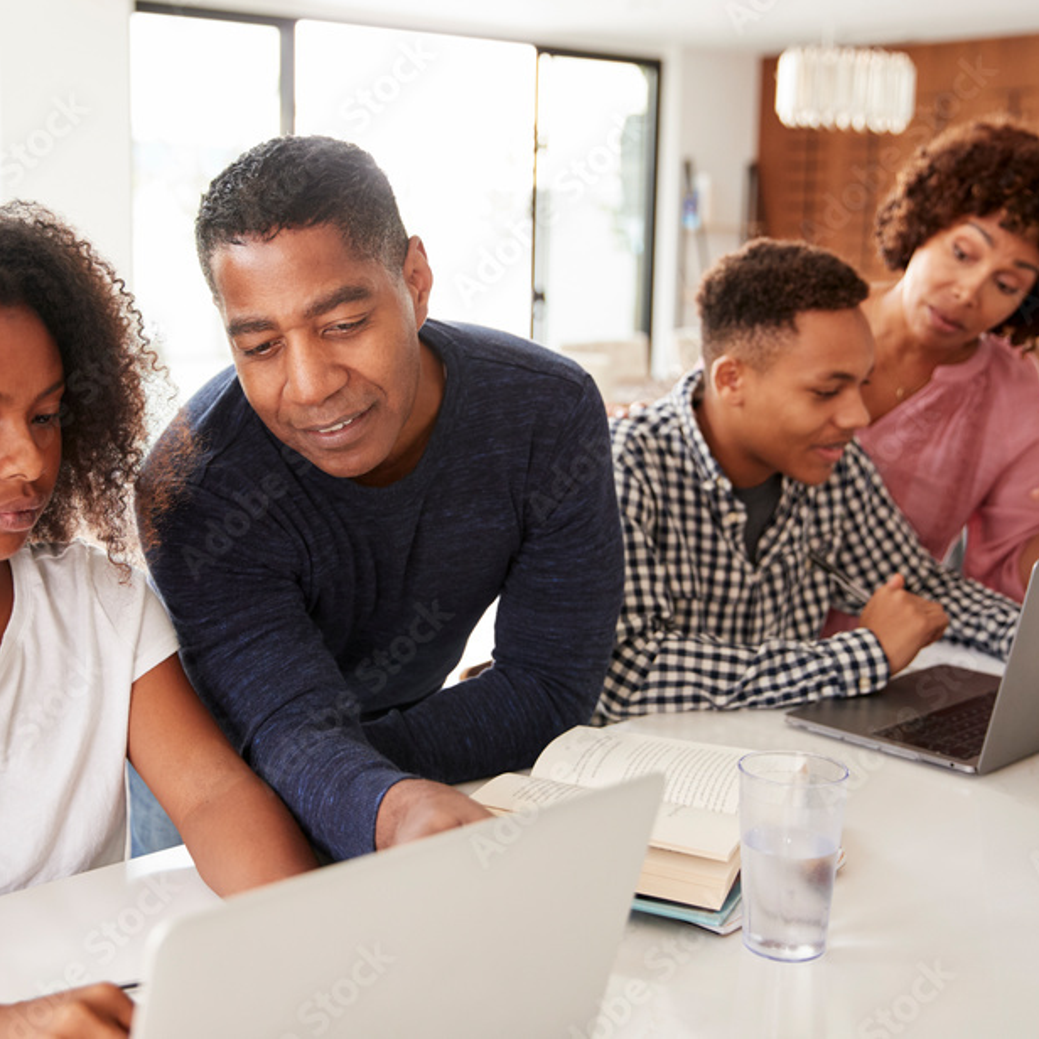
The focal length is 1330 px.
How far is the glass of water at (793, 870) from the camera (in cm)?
95.9
